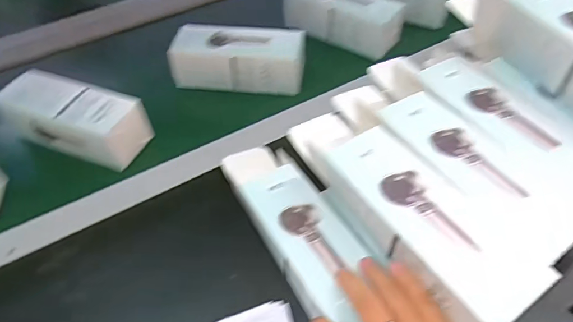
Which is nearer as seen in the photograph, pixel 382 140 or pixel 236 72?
pixel 382 140

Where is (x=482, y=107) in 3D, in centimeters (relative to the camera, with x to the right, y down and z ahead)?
(16.6, -4.5, 35.0)

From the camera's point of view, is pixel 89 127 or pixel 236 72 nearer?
pixel 89 127

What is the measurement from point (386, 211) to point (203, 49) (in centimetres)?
34.2

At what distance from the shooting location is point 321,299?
32.0 cm

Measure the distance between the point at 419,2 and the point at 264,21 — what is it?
472mm

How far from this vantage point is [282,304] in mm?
368

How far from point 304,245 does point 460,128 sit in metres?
0.157

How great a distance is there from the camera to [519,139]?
0.322 metres

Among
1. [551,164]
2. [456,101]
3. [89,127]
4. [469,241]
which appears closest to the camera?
[469,241]

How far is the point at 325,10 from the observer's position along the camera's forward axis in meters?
0.582

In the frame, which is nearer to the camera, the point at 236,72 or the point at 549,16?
the point at 549,16

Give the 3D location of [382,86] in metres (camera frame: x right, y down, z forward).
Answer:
(0.101, -0.079, 0.439)

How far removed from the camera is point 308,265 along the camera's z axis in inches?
13.13

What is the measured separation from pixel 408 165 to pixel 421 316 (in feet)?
0.349

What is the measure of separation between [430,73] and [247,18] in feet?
2.333

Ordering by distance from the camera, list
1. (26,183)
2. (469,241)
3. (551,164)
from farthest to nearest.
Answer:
1. (26,183)
2. (551,164)
3. (469,241)

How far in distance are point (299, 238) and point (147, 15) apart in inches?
30.62

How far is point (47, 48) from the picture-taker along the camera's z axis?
0.778 m

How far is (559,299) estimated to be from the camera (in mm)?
1065

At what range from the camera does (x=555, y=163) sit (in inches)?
12.17

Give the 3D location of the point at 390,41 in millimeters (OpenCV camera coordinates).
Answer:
(146, -167, 580)

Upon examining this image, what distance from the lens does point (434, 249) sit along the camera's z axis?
0.271m
